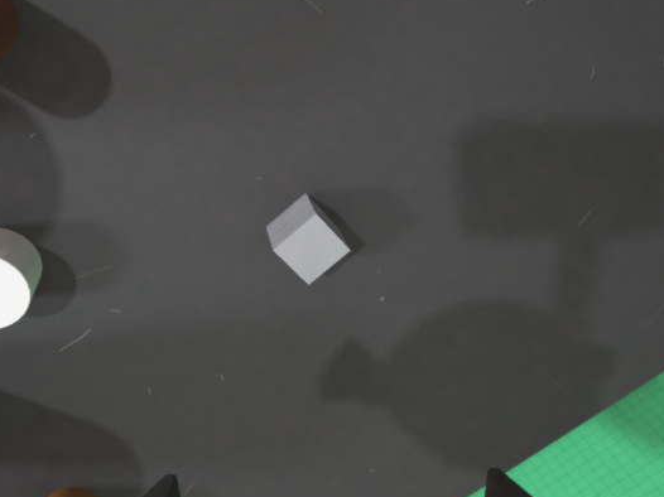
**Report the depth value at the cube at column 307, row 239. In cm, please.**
21.9 cm from the camera.

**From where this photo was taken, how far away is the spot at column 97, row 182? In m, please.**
Roughly 0.214 m from the viewpoint.

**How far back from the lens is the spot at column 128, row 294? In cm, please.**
Estimated at 23.6 cm.

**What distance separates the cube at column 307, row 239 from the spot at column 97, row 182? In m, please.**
They're about 0.077 m apart.

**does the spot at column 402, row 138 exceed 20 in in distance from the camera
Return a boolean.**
false

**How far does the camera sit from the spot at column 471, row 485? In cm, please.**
The camera is 33.0 cm from the spot at column 471, row 485.

